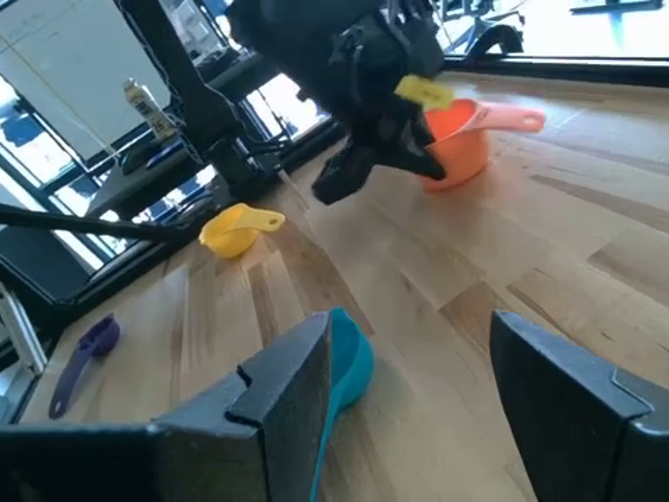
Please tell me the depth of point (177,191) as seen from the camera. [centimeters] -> roughly 110.2 centimeters
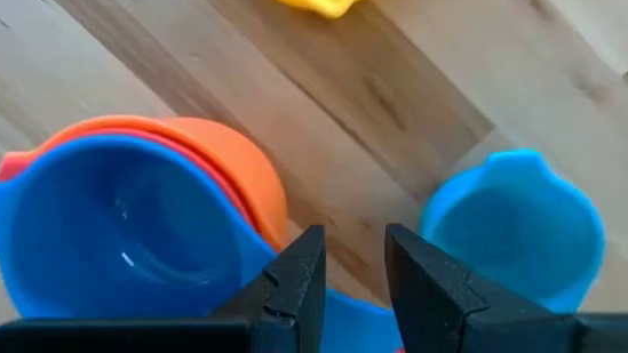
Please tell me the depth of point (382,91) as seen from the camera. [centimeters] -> roughly 14.9 centimeters
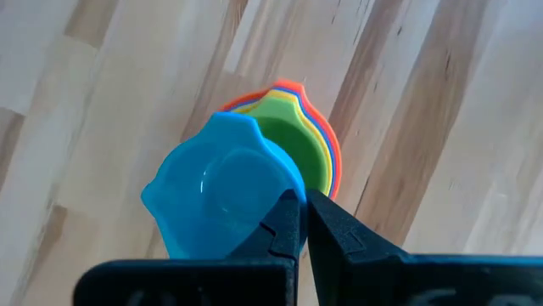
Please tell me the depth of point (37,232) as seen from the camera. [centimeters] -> roughly 21.8 centimeters
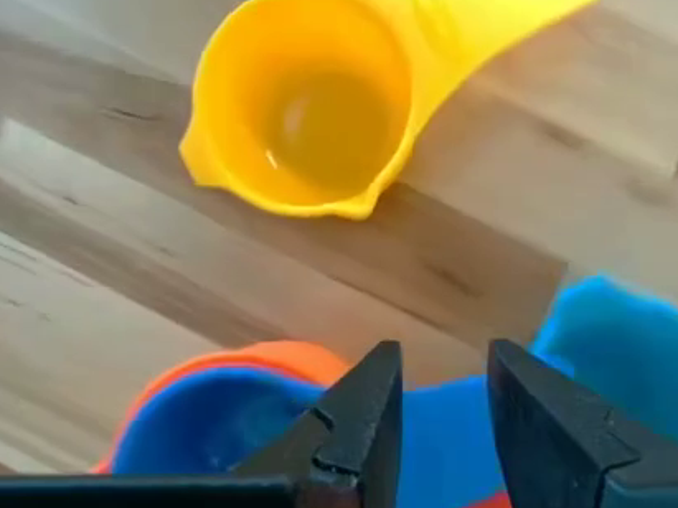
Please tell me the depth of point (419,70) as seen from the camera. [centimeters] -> roughly 16.3 centimeters
